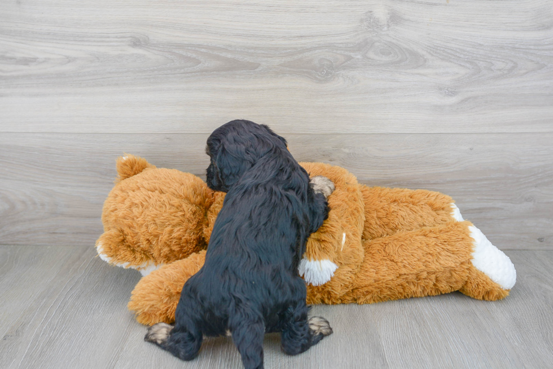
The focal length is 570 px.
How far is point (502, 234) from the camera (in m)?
0.972
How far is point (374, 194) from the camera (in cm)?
88.2
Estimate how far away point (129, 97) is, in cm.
90.0
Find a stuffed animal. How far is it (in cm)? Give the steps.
Pixel: (333, 254)
Edge pixels: (104, 226), (508, 257)
Size in pixels = sqrt((508 - 104)**2 + (257 - 226)**2) = 405 px
Real size ~ 57.0 cm
Depth = focal length * real size / size in pixels = 570 * 57.0 / 405 = 80.2 cm
